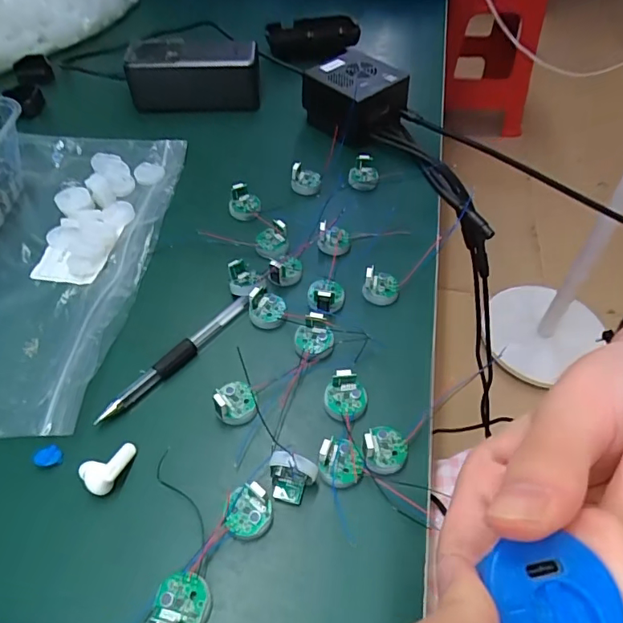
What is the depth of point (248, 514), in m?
0.254
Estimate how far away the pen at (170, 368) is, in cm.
31.8
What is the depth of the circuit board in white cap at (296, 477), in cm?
26.1
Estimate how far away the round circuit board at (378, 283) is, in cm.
35.3
